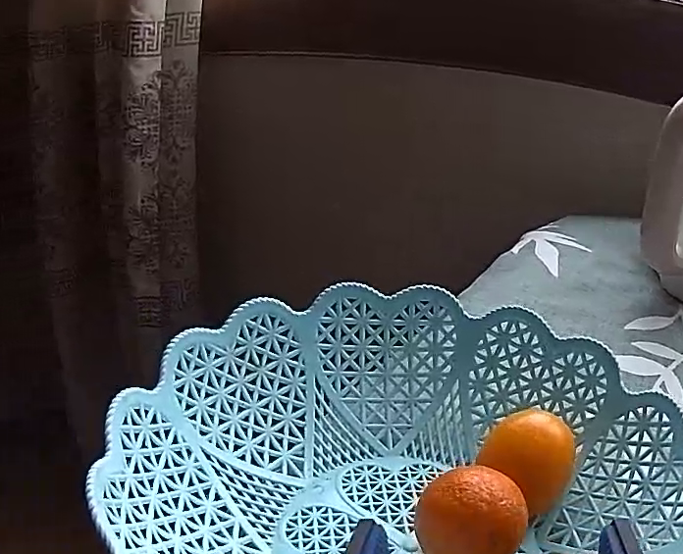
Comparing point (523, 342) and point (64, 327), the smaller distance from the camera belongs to point (523, 342).
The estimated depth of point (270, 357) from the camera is 0.26 metres.
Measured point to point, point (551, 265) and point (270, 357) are 0.24 metres apart.
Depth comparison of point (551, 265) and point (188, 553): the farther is point (551, 265).
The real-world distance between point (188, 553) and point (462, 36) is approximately 0.64 metres.
